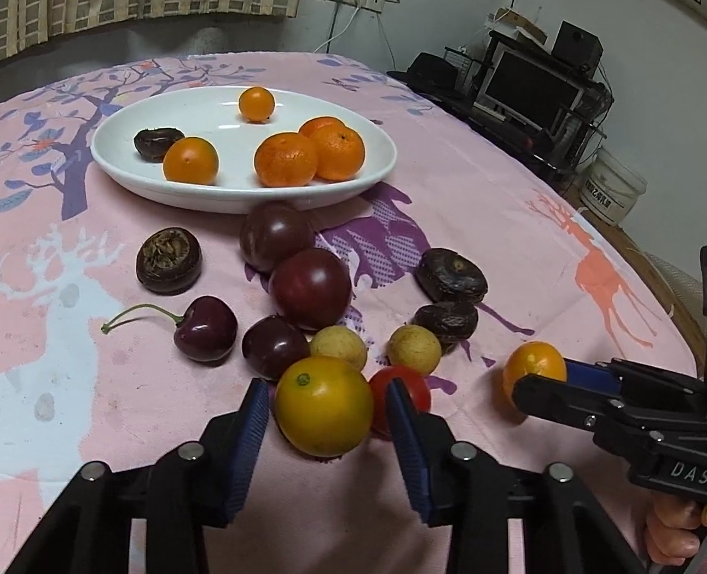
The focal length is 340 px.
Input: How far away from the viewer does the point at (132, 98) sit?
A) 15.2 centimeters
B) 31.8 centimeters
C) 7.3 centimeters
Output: B)
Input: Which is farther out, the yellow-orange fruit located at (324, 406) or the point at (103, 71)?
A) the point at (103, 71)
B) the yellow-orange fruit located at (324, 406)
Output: A)
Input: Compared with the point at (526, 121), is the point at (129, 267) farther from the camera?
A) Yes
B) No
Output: B)
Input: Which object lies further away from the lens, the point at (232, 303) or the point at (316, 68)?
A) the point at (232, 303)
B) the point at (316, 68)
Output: B)
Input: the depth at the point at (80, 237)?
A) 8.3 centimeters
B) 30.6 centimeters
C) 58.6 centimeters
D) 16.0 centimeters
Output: D)
